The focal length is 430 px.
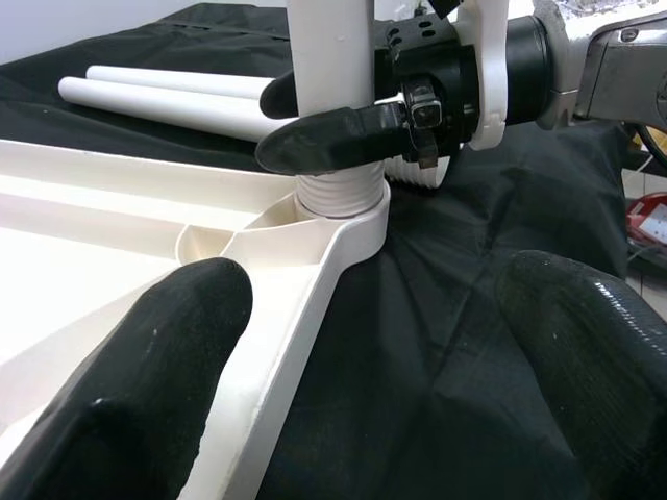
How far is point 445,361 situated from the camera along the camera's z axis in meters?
0.185

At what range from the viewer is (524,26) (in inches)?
7.07

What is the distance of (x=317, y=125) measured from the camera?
17.7 cm

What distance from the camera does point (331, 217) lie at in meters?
0.216

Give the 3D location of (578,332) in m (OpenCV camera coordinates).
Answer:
(0.041, 0.014, 0.071)

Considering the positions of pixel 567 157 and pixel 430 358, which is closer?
pixel 430 358

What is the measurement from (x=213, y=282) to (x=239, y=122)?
24.4 centimetres

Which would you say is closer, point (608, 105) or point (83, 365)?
point (83, 365)

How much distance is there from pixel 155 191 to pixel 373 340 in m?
0.162

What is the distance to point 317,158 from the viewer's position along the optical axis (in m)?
0.182

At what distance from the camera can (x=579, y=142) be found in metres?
0.304

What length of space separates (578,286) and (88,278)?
0.232 meters

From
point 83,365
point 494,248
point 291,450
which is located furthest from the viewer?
point 494,248

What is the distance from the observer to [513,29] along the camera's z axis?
0.180 m

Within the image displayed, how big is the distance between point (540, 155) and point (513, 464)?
8.53 inches

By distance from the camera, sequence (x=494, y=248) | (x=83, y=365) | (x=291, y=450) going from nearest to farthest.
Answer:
1. (x=83, y=365)
2. (x=291, y=450)
3. (x=494, y=248)

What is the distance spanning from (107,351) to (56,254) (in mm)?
221

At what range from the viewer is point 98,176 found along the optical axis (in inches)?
10.31

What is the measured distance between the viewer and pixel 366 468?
0.155 m

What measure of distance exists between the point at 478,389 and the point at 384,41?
0.532 feet

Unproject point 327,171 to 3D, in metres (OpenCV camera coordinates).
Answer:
(-0.003, -0.034, 0.189)

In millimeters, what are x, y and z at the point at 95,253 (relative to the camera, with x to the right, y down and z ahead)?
(-138, 4, 242)

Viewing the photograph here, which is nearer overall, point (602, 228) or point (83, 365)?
point (83, 365)
